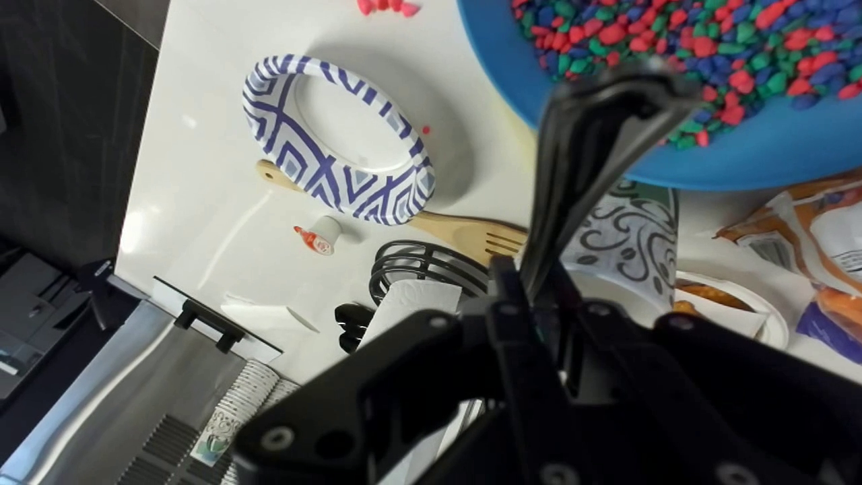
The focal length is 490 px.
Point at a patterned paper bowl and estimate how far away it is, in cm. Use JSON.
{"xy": [381, 196], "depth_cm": 40.2}
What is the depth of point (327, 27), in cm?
31.6
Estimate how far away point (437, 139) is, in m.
0.354
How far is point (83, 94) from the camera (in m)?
2.267
